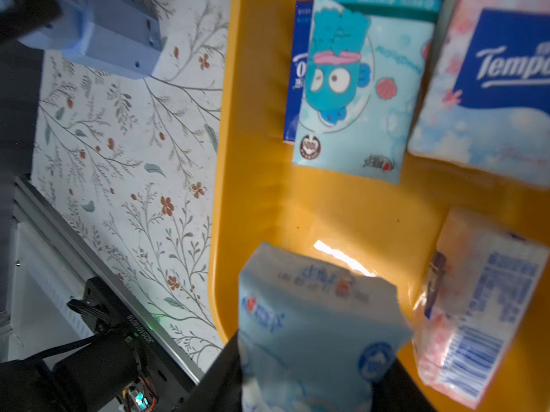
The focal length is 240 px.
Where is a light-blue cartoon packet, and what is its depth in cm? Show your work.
Location: (370, 37)
Opposite edges: (307, 66), (419, 88)
Span in pixels = √((419 − 307)² + (88 − 66)²) = 114 px
True span ≈ 4.9 cm
Distance from the camera = focal length × true span ÷ span in pixels = 240 × 4.9 ÷ 114 = 10.3 cm
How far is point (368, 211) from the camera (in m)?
0.16
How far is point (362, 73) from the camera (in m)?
0.10
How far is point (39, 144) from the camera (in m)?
0.32
